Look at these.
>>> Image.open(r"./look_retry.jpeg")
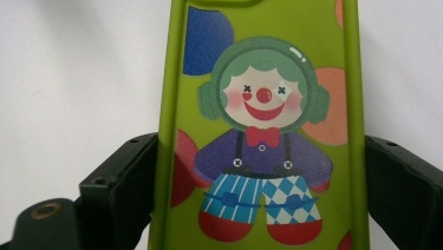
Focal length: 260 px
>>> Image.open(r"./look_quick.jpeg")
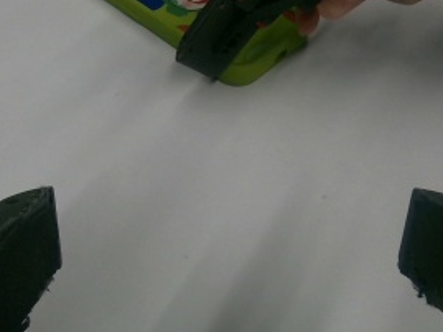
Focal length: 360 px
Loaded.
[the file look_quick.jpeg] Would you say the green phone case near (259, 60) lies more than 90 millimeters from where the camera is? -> Yes
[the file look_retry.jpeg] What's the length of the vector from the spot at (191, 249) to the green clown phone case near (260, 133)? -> Around 41 millimeters, point to point.
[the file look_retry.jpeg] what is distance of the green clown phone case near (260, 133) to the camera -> It's 80 millimeters away.
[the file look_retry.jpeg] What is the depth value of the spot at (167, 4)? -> 169 millimeters.
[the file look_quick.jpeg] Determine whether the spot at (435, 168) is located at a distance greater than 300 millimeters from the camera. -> No
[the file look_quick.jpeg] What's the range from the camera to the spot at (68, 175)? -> Approximately 168 millimeters.
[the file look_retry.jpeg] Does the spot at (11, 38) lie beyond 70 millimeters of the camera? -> Yes
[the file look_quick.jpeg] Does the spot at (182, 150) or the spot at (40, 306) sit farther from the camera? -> I think the spot at (182, 150).
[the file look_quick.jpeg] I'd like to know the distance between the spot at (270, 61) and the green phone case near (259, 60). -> Around 8 millimeters.
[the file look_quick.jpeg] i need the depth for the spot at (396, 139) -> 194 millimeters, roughly.
